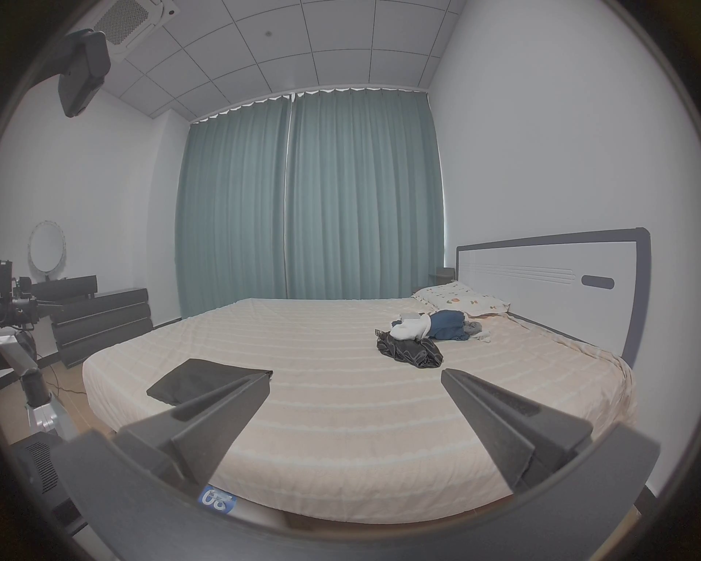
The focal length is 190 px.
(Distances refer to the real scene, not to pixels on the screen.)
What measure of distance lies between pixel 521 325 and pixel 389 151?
6.510ft

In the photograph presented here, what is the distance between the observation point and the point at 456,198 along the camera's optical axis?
5.076ft

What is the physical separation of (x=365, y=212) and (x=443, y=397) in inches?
70.33

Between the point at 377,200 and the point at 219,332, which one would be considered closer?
the point at 219,332

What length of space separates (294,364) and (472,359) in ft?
1.987

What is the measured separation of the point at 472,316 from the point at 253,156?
8.560ft

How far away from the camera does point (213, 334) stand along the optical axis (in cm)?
78.6

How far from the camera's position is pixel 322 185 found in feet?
6.081

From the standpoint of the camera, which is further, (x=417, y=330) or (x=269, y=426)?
(x=417, y=330)

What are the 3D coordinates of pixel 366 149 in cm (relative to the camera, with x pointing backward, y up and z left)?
(-179.7, 142.1, -17.5)

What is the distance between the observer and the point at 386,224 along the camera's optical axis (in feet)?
6.183

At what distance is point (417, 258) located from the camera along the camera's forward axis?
192.9 cm

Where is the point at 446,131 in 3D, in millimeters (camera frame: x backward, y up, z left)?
(-1493, 1532, -988)

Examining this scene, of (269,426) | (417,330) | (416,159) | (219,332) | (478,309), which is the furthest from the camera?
(416,159)

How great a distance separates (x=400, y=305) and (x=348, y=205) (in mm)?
1160

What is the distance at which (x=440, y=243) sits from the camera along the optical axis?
6.232ft

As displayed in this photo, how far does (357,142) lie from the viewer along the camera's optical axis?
1791 mm

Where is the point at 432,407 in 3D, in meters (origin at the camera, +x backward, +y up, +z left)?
(-0.368, -0.293, -0.191)

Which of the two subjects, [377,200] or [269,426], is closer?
[269,426]

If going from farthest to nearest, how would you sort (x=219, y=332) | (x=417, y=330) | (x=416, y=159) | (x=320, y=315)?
(x=416, y=159) > (x=320, y=315) > (x=219, y=332) > (x=417, y=330)

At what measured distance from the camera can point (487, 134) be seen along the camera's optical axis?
932 millimetres

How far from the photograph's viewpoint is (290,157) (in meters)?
1.816

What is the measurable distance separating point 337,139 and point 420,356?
221.0 cm
